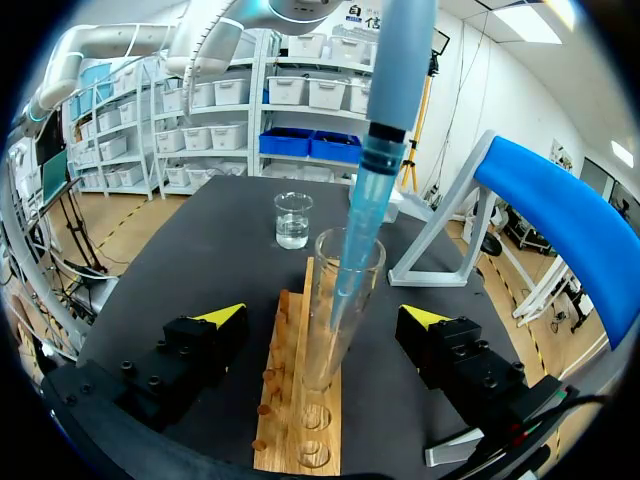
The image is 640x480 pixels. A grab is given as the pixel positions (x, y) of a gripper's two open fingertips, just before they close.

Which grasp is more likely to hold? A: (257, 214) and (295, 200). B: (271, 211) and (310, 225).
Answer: B

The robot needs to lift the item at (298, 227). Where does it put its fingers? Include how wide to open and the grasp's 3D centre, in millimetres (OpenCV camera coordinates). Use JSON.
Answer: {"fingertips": [[268, 215], [317, 217]], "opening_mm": 84, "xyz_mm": [-54, -30, 357]}

